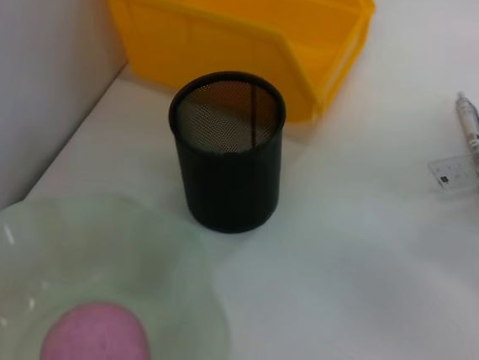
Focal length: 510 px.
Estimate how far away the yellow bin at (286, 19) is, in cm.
49.1
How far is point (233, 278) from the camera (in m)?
0.395
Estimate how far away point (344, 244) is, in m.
0.405
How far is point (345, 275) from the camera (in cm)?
38.9
